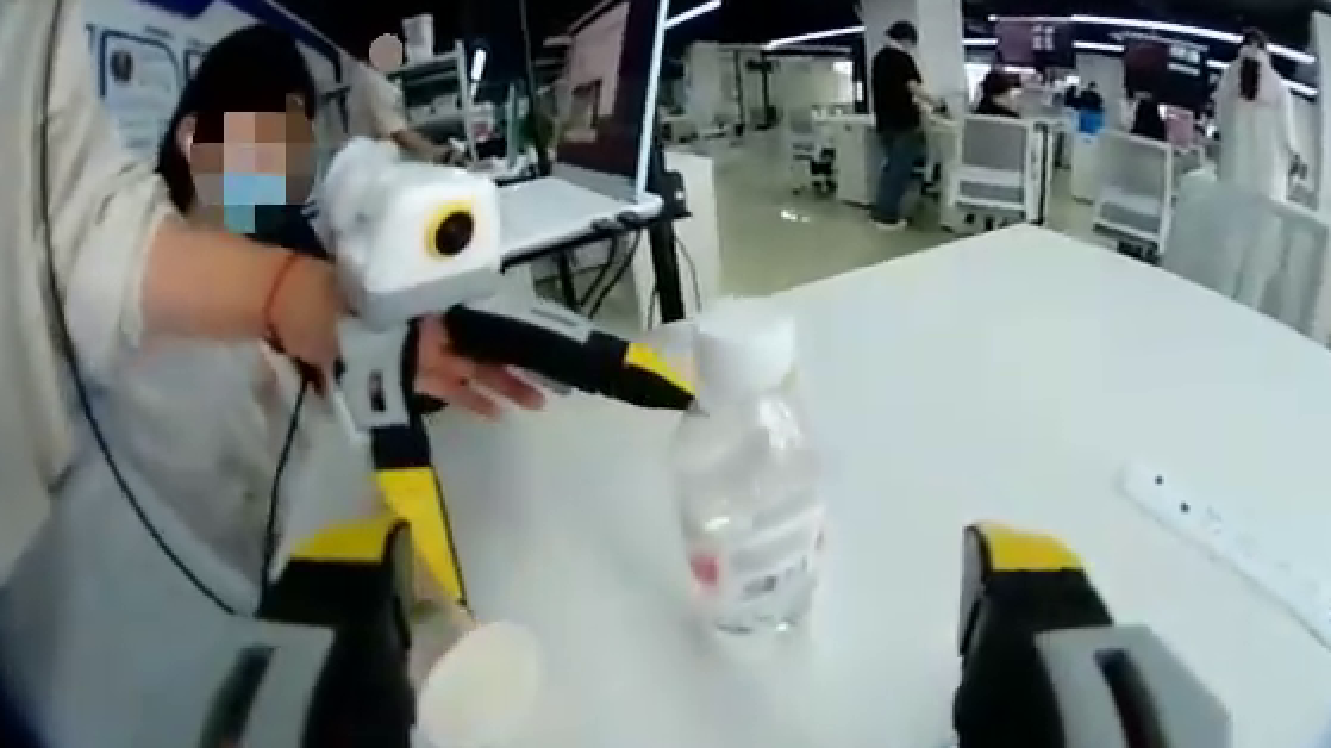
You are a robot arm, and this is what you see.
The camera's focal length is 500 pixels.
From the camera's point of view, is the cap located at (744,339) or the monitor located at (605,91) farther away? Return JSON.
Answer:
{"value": "monitor"}
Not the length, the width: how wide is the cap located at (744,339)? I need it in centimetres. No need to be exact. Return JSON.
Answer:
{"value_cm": 3}
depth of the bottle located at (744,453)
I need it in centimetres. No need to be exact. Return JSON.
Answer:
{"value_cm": 15}
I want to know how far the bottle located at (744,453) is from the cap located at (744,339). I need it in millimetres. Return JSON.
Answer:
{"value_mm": 38}
